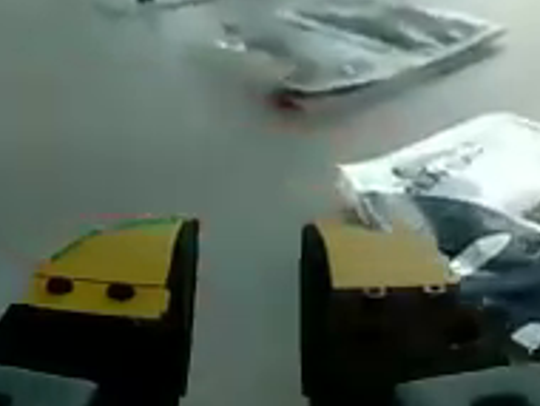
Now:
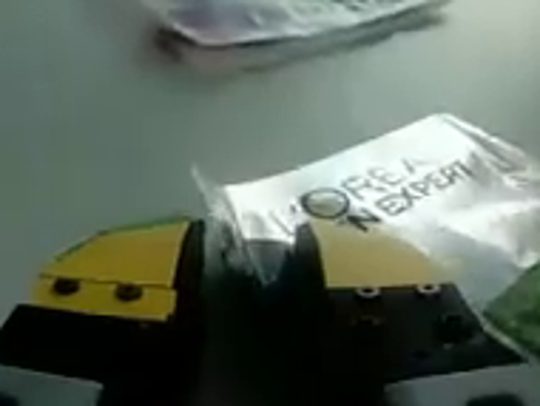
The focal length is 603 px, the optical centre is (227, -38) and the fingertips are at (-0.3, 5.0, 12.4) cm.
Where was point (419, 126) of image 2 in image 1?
[483, 121]
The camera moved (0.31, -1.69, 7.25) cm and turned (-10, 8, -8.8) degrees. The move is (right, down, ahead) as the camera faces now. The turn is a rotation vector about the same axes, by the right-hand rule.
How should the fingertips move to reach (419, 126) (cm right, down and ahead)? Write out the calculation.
Same point in image 1: (483, 121)
Lens distortion: too large to triangulate
Depth by eye ≈ 19.3 cm
Right of the camera ≈ 6.5 cm
Down from the camera ≈ 5.6 cm
From the fingertips = (right, down, depth) − fingertips = (6.5, 5.6, 19.3) − (-0.3, 5.0, 12.4) = (6.8, 0.6, 6.9) cm
Between the fingers? no
